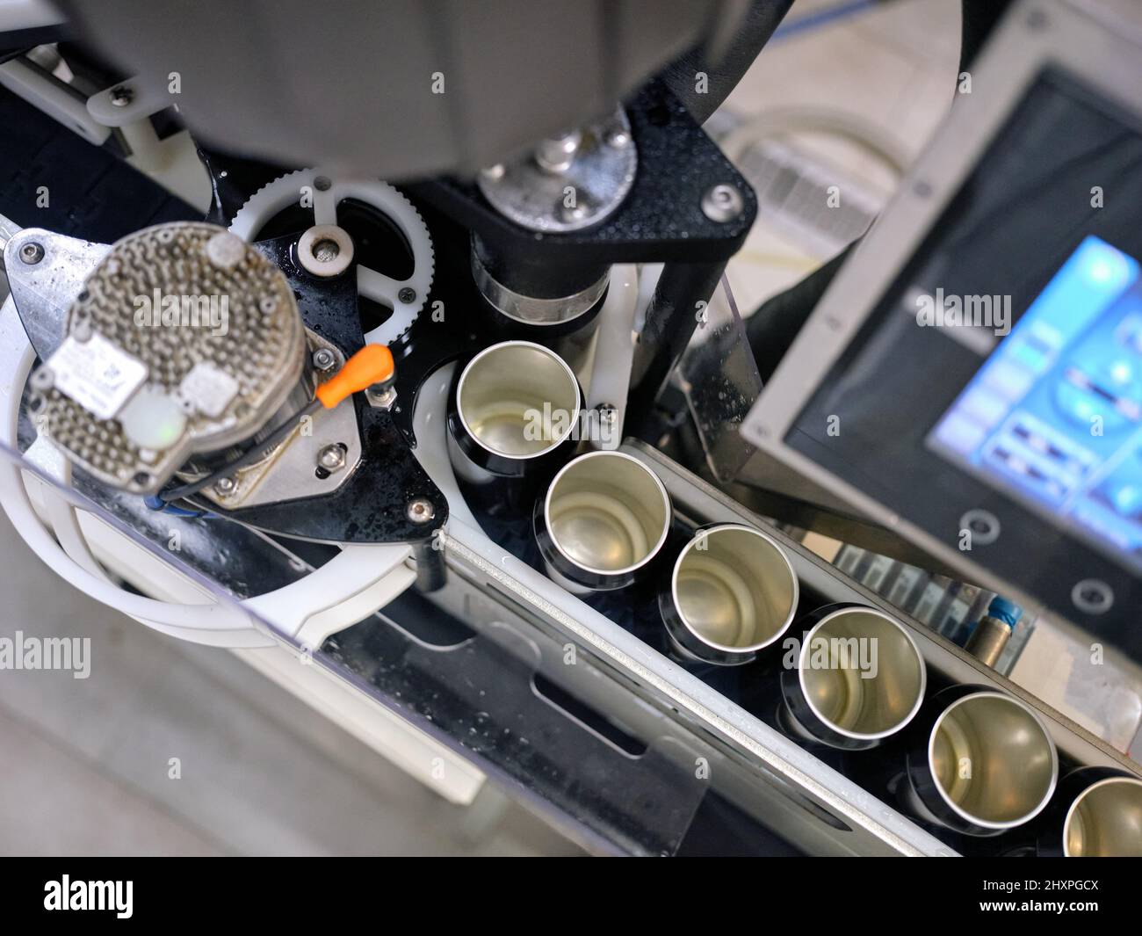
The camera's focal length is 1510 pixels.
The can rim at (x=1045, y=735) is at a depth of 62.5 cm.
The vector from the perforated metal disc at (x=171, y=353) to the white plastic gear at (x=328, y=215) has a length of 13.2 cm.
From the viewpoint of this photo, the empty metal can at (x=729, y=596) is 67.3 cm away.
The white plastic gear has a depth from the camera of 64.1 cm.
